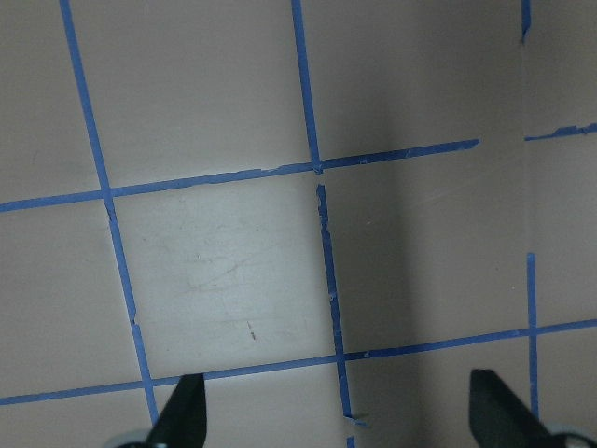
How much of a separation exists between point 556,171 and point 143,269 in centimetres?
48.4

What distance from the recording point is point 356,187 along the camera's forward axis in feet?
1.602

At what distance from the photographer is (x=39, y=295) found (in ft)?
1.654

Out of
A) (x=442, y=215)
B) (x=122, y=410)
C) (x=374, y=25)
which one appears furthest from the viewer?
(x=122, y=410)

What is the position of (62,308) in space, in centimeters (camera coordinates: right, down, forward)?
(-28.6, 9.9, 50.8)

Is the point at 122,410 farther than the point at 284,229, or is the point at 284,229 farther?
the point at 122,410

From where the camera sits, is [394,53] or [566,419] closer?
[394,53]

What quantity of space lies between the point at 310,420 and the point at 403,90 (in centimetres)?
41.3

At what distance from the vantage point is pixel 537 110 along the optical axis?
1.562 ft

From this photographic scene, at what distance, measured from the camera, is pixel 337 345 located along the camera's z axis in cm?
53.0

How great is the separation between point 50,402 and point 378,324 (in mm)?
413

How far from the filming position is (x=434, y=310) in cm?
52.4

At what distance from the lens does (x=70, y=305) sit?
508 millimetres

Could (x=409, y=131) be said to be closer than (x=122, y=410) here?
Yes

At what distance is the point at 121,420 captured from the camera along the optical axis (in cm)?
54.2

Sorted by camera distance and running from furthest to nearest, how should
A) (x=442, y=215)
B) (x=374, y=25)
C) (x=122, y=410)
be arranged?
(x=122, y=410) → (x=442, y=215) → (x=374, y=25)

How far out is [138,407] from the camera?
53.8 centimetres

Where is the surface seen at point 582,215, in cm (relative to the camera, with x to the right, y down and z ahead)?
(32.0, -1.0, 50.3)

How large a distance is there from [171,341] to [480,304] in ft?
1.228

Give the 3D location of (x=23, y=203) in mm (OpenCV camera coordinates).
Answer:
(-312, -23, 481)

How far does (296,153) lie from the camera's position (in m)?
0.478

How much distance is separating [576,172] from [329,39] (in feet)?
1.032

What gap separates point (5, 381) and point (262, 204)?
0.383 meters
